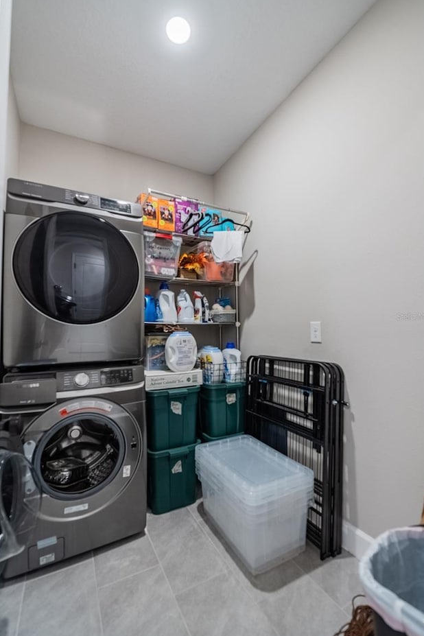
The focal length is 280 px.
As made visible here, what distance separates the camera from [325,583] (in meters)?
1.26

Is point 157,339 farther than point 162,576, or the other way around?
point 157,339

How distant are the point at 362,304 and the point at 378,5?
1443 mm

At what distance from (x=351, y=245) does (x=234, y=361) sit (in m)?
1.12

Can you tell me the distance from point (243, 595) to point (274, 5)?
8.96 feet

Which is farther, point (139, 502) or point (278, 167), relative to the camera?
point (278, 167)

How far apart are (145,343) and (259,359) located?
827mm

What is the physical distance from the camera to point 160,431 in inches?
69.2

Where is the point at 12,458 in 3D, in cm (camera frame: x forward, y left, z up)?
(121, 86, -60)

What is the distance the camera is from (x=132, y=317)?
5.20 feet

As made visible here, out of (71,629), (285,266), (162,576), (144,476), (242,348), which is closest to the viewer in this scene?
(71,629)

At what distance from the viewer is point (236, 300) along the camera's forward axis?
8.01 ft

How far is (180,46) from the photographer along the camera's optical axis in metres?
1.54

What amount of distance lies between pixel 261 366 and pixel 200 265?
0.96 meters

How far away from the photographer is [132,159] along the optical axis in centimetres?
244

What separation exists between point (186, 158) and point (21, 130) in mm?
1265

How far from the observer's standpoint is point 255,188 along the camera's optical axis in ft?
7.27

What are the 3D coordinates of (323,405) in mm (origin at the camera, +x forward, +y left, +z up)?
(1464, -585, -456)

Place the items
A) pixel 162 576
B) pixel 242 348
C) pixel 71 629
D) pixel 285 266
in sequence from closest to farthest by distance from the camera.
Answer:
pixel 71 629 < pixel 162 576 < pixel 285 266 < pixel 242 348

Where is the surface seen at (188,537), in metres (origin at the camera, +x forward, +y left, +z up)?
(1.56, 0.13, -1.21)

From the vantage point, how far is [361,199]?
1424mm

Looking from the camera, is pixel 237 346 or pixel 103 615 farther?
pixel 237 346

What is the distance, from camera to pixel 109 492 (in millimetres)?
1459
